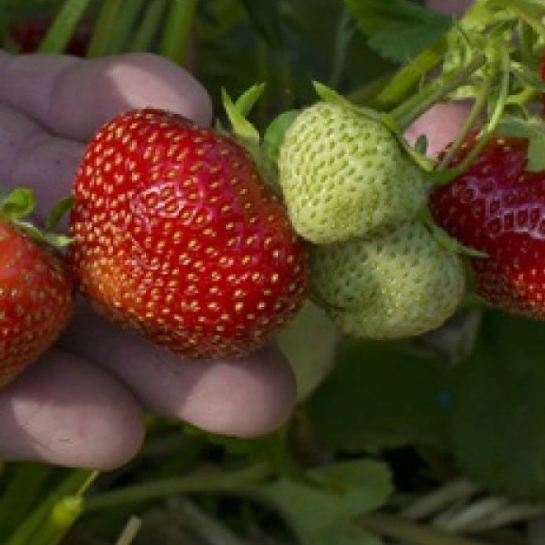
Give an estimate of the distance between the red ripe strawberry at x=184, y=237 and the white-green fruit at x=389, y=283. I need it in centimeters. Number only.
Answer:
3.6
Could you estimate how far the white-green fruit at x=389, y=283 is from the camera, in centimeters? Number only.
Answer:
50.5
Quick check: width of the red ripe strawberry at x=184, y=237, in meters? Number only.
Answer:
0.046
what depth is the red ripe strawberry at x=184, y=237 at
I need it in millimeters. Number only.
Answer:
502
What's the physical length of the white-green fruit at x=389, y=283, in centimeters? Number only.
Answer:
2.6
